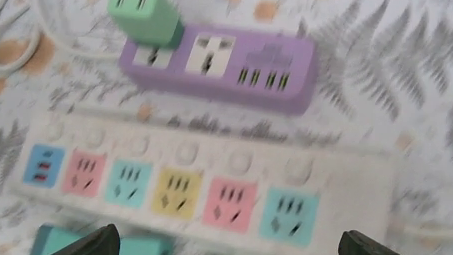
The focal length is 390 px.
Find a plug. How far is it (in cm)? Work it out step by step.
Pixel: (138, 8)
Opposite edges: (108, 12), (179, 18)
Size in the image = √((179 − 108)² + (18 − 12)²) = 71 px
True size ≈ 5.2 cm
Depth = focal length × true size / size in the image = 390 × 5.2 / 71 = 28.6 cm
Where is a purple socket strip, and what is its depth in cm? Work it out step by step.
Pixel: (247, 68)
Opposite edges: (212, 98), (226, 28)
Size in the image = √((226 − 212)² + (98 − 28)²) = 71 px
True size ≈ 5.4 cm
Depth = focal length × true size / size in the image = 390 × 5.4 / 71 = 29.7 cm
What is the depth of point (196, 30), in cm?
31.3
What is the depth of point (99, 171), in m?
0.310
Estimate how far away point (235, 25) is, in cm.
34.0
